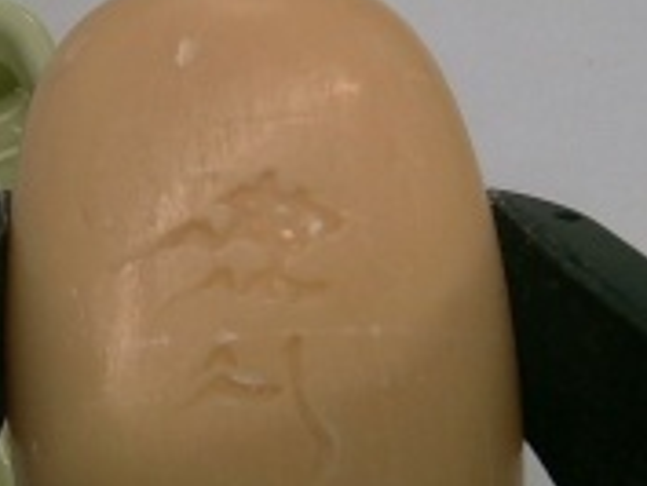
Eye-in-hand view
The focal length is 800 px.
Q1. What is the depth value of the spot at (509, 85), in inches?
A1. 8.8 inches

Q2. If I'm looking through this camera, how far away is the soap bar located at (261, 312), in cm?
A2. 7.6 centimeters

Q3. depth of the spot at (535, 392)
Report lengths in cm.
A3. 9.1 centimeters

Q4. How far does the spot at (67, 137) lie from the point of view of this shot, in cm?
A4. 8.1 centimeters

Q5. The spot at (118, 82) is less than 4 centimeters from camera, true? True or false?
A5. false

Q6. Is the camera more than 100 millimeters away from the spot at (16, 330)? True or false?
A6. false

